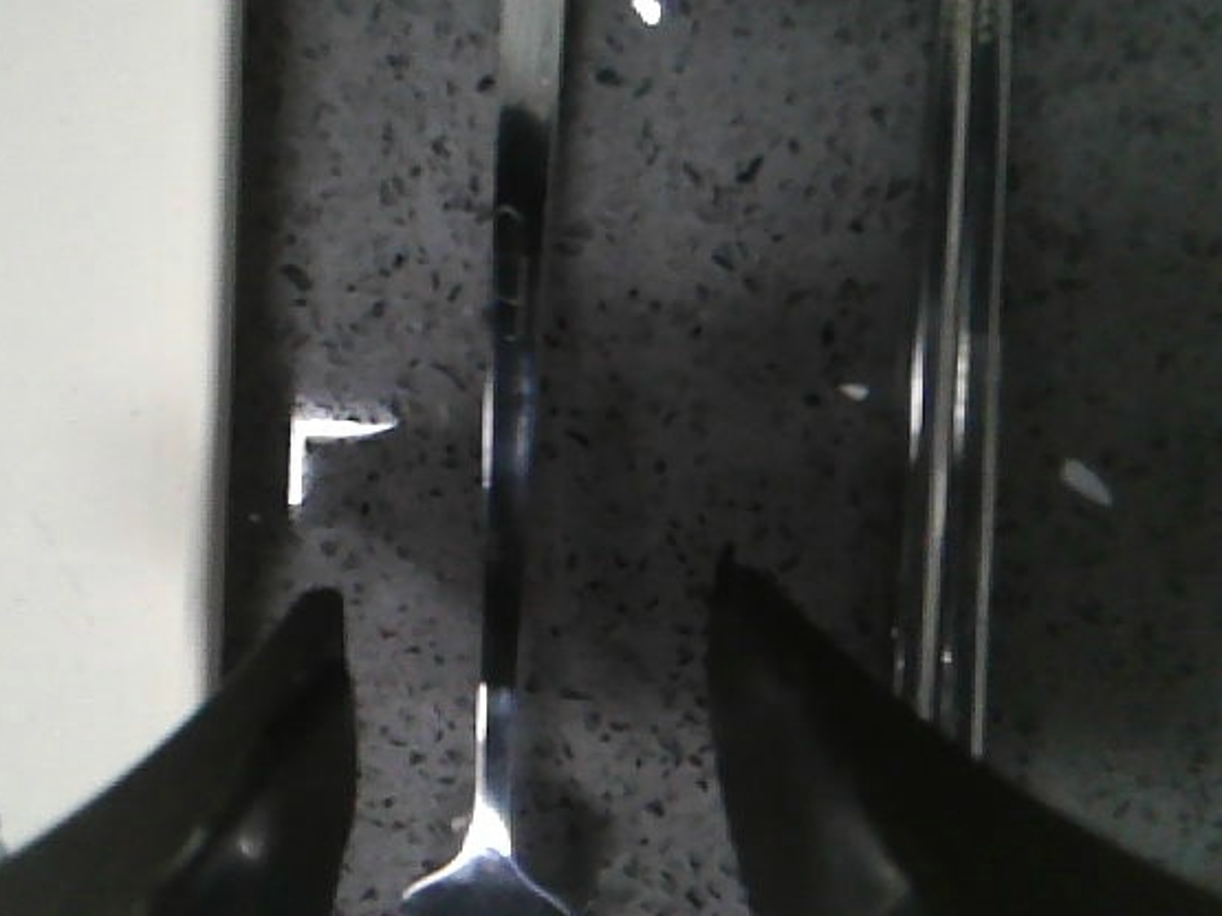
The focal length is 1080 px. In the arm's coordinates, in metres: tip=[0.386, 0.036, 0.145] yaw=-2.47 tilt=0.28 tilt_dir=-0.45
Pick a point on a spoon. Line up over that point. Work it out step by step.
Spoon: pixel (485, 881)
Spot straight below the gripper: (564, 570)
Error right in the picture ≈ -0.013 m
Error up in the picture ≈ -0.046 m
Picture right, in the arm's axes = (cos(yaw), sin(yaw)) = (cos(-2.47), sin(-2.47)) = (-0.783, -0.622)
Picture up, in the arm's axes = (-sin(yaw), cos(yaw)) = (0.622, -0.783)
Move = error right × picture right + error up × picture up = -0.013 × (-0.783, -0.622) + (-0.046) × (0.622, -0.783) = (-0.018, 0.044) m
New position = tip + move = (0.386, 0.036) + (-0.018, 0.044) = (0.368, 0.080) m
Distance to move = √((-0.018)² + 0.044²) = 0.048 m
Lined up before the move (within 0.02 m)? 0.048 ≥ 0.02, so no
